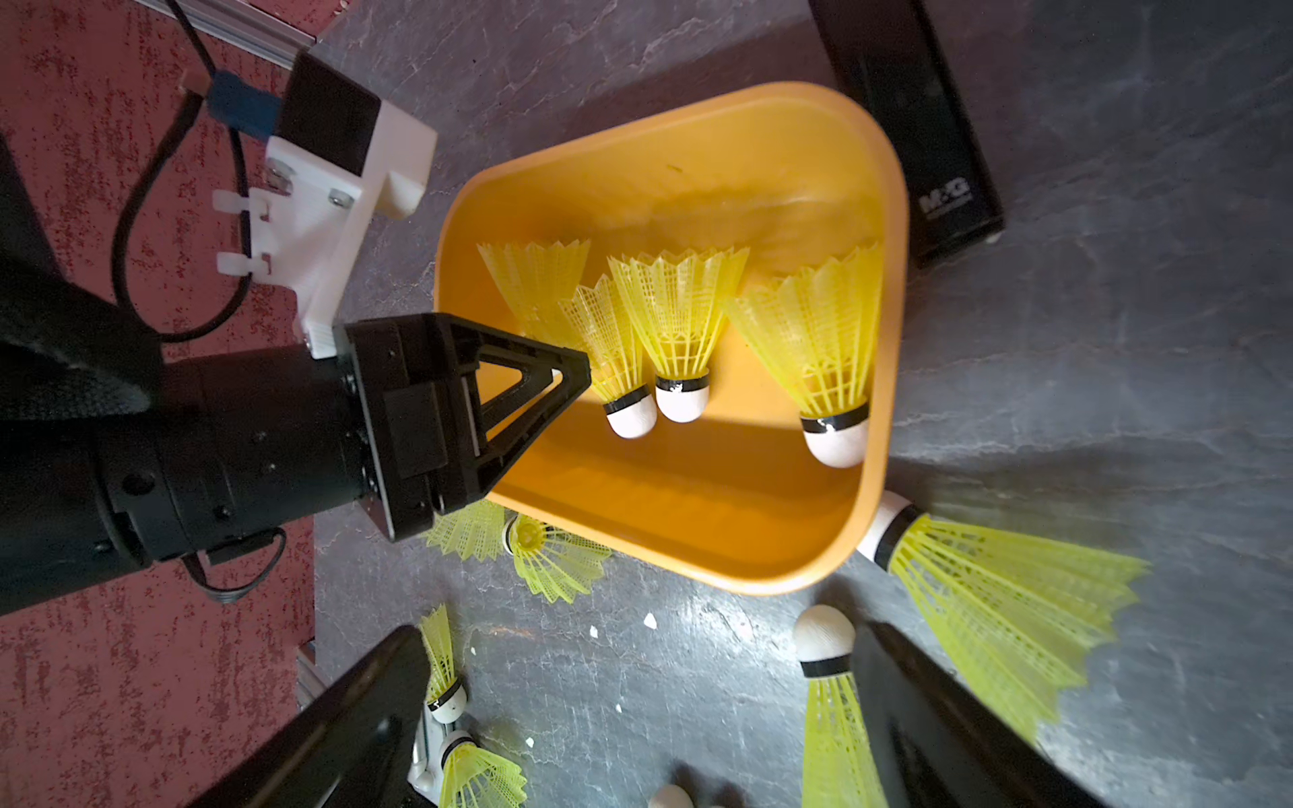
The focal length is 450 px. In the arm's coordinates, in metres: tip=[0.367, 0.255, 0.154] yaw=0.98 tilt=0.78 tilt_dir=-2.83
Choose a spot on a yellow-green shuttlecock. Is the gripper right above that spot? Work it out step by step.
Yellow-green shuttlecock: pixel (559, 559)
Going straight down, the gripper lands at: (788, 544)
Error right in the image ≈ -0.153 m
Error up in the image ≈ -0.047 m
Image right, in the arm's axes = (cos(yaw), sin(yaw)) = (cos(0.98), sin(0.98)) = (0.557, 0.830)
Image up, in the arm's axes = (-sin(yaw), cos(yaw)) = (-0.830, 0.557)
Move = error right × image right + error up × image up = -0.153 × (0.557, 0.830) + (-0.047) × (-0.830, 0.557) = (-0.046, -0.153) m
Target = tip + move = (0.367, 0.255) + (-0.046, -0.153) = (0.321, 0.102) m
Length of the move = √((-0.046)² + (-0.153)²) = 0.160 m
Lined up (within 0.02 m)? 0.160 ≥ 0.02, so no
